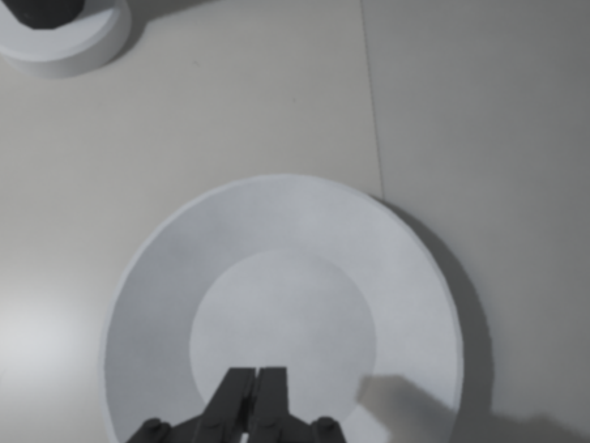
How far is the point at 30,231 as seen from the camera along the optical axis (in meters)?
0.234

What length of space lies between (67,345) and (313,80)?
21.3 cm

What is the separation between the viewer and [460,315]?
8.64 inches

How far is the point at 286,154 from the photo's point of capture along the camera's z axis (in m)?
0.251

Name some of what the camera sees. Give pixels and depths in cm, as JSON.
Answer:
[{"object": "plate", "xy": [296, 310], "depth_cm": 21.6}]

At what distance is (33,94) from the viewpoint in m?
0.265

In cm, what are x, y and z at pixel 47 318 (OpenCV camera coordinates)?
(-13.0, 5.1, 21.8)

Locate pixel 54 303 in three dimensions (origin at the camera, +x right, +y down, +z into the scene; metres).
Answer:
(-0.128, 0.044, 0.221)

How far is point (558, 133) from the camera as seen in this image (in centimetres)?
25.7

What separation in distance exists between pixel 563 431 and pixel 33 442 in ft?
0.848

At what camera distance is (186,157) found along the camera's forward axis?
0.820 ft

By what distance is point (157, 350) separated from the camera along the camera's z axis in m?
0.202

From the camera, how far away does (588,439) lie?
200 millimetres
